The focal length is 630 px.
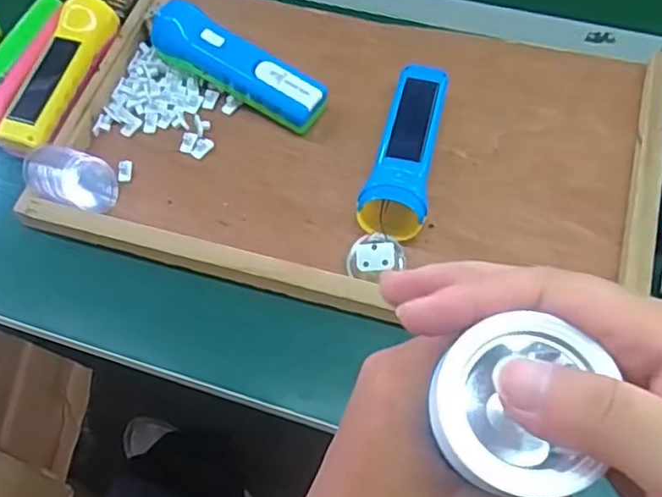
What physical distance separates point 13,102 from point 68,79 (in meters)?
0.050

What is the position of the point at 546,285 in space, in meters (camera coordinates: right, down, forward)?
(0.064, 0.012, 0.189)

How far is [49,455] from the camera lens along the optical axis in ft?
2.649

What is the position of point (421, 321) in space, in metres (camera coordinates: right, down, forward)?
(0.028, 0.023, 0.199)

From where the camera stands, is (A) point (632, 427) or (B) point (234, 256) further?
(B) point (234, 256)

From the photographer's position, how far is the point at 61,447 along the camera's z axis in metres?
0.807

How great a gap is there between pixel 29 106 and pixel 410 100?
323 mm

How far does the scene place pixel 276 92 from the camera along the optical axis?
0.529 metres

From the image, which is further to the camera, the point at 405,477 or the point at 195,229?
the point at 195,229

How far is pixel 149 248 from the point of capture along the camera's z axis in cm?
49.2

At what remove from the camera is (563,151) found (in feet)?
1.750

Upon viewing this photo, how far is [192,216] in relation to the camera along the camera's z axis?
1.661 ft

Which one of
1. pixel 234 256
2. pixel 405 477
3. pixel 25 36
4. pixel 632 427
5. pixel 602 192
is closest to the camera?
pixel 632 427

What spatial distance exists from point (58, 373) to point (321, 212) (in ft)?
1.690

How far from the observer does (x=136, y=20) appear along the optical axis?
603 mm

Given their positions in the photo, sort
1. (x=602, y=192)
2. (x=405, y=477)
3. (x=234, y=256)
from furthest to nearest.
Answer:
(x=602, y=192), (x=234, y=256), (x=405, y=477)

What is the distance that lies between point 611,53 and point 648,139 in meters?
0.120

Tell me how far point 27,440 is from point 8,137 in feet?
1.576

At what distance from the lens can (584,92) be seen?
0.555 metres

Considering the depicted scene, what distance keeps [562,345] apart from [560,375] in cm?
1.7

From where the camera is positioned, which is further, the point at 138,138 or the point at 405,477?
the point at 138,138

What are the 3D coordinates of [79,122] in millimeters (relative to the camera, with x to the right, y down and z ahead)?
(-217, -107, 546)

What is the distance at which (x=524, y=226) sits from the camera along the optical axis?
1.636 ft
